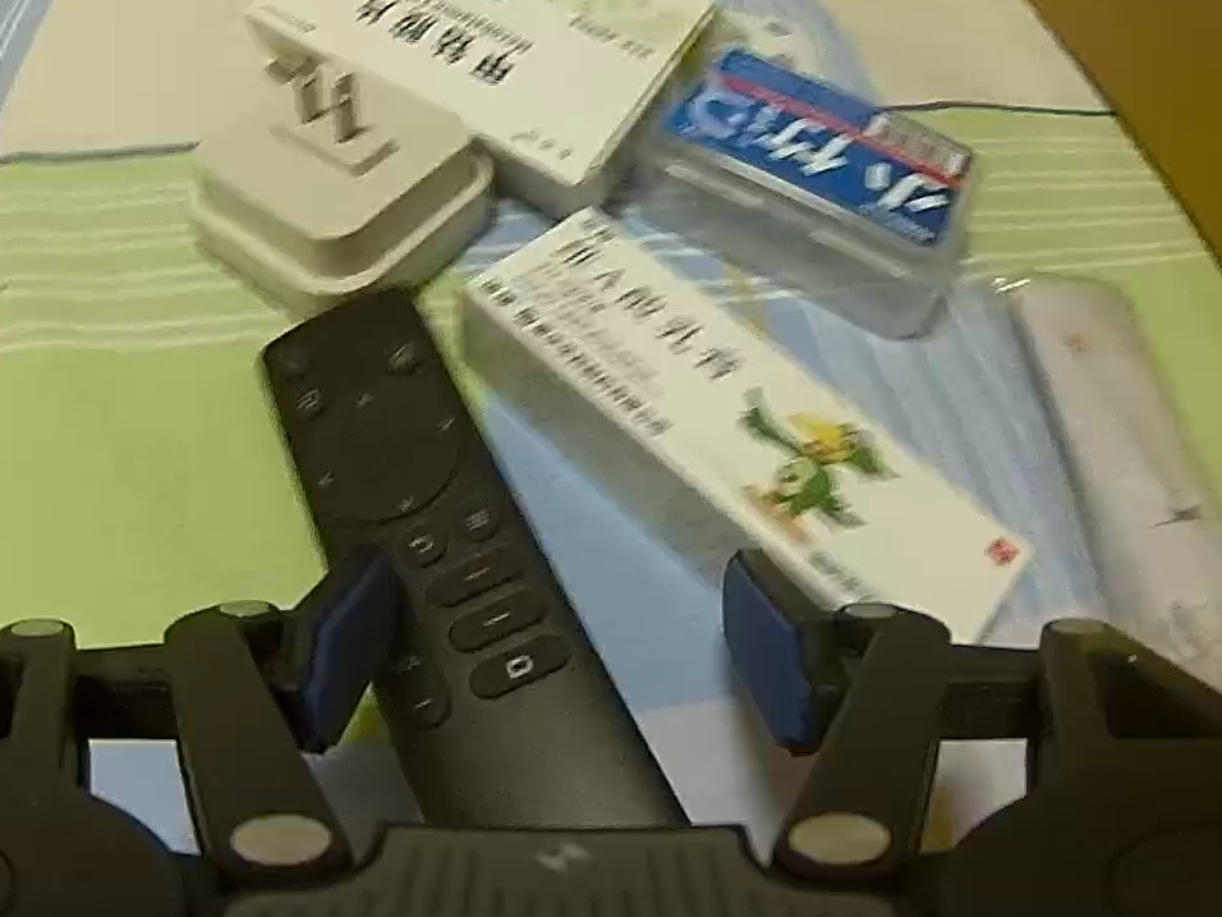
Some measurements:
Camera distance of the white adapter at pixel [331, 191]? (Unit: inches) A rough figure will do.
The camera is 8 in from the white adapter at pixel [331, 191].

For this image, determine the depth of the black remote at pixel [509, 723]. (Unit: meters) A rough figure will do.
Roughly 0.14 m from the viewpoint.

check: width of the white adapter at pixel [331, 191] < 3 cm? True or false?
False.

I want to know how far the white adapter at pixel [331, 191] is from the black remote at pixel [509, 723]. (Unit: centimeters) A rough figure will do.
13 cm

